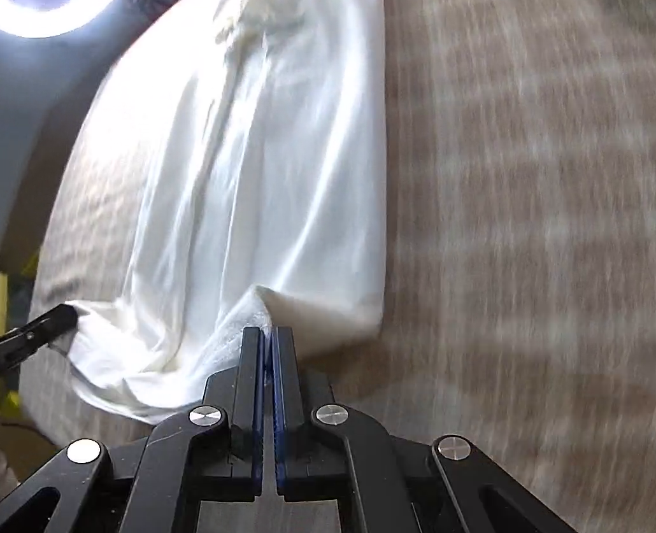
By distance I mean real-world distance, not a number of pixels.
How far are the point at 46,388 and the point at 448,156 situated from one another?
0.486 metres

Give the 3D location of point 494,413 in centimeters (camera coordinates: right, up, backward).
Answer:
(6.9, -5.9, -14.1)

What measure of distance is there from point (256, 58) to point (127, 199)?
19.2cm

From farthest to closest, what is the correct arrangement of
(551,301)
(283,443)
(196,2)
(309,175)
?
1. (196,2)
2. (309,175)
3. (551,301)
4. (283,443)

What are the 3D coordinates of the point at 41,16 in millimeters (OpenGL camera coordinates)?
(-445, 401, -401)

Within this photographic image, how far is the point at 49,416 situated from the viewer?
1.139ft

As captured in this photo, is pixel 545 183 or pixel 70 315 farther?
pixel 70 315

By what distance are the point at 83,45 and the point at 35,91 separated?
654 mm

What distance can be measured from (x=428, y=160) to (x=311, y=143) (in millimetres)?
68

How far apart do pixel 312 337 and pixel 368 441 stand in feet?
0.325

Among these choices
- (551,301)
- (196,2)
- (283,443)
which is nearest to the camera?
(283,443)

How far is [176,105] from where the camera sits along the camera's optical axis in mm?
306

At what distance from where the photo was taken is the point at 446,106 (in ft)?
0.616

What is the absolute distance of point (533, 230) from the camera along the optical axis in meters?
0.151

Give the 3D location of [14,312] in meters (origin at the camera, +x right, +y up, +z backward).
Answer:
(-0.687, -0.119, -0.660)

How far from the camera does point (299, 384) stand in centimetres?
9.6

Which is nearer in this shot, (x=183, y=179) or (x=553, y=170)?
(x=553, y=170)

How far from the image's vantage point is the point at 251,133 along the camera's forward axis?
24.2 cm

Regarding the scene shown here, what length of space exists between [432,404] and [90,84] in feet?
7.584

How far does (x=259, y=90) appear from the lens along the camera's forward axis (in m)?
0.254

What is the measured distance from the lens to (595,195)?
0.451ft

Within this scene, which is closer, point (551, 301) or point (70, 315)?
point (551, 301)

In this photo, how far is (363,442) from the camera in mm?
74
